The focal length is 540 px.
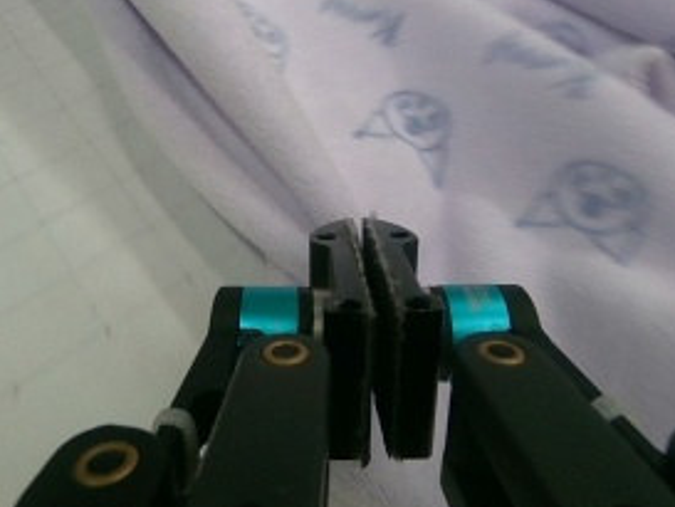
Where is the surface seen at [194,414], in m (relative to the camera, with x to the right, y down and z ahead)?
(-0.019, 0.021, 0.070)

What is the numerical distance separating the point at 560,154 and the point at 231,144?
0.093 metres

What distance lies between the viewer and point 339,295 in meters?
0.083

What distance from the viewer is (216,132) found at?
159 millimetres

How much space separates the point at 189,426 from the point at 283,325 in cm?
2.3

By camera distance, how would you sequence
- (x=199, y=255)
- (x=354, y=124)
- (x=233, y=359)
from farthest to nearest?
(x=354, y=124) > (x=199, y=255) > (x=233, y=359)

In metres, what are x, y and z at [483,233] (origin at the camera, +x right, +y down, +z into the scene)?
(0.039, -0.005, 0.147)

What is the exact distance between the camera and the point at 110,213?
145mm

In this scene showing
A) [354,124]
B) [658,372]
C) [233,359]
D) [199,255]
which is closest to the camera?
[233,359]

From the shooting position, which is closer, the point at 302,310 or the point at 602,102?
the point at 302,310

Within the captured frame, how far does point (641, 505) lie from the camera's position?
0.051 m

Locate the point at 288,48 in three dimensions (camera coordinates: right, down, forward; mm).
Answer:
(-17, -69, 179)

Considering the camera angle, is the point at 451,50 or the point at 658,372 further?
the point at 451,50

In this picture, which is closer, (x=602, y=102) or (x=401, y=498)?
(x=401, y=498)

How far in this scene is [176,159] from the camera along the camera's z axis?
150mm

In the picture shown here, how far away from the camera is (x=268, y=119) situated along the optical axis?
148mm

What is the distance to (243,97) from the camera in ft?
0.496

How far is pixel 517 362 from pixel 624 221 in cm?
8.4

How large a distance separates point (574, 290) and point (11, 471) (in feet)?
0.436

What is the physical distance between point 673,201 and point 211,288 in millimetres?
115

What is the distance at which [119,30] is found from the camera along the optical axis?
16.9 cm

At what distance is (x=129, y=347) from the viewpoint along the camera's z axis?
0.415 feet

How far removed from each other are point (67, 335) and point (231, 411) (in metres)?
0.086
